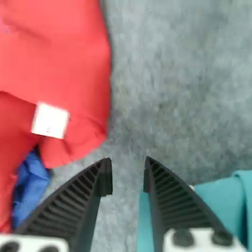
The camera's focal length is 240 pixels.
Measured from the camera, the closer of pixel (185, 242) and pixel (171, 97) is pixel (185, 242).
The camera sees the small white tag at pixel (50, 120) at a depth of 154 millimetres.
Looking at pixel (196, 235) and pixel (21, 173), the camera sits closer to pixel (196, 235).
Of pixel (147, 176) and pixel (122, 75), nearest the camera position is pixel (147, 176).
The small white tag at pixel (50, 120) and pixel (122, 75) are 56 millimetres apart.
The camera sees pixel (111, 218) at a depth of 152 millimetres.
